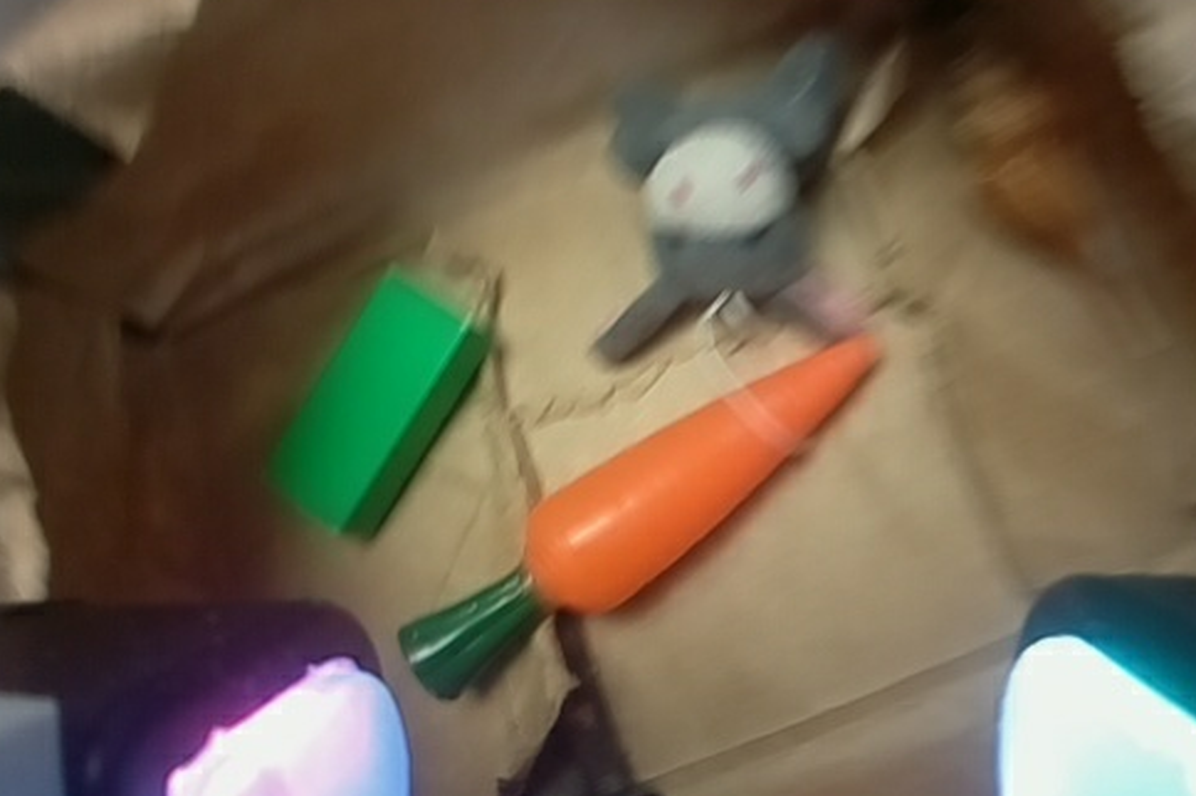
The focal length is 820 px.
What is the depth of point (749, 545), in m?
0.205
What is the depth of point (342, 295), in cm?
23.4
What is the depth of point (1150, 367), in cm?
20.3
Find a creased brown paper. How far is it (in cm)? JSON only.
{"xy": [964, 483], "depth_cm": 20.5}
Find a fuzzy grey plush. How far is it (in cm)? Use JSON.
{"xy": [722, 184], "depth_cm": 19.0}
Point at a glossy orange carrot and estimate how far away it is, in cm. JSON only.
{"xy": [680, 478], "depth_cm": 19.3}
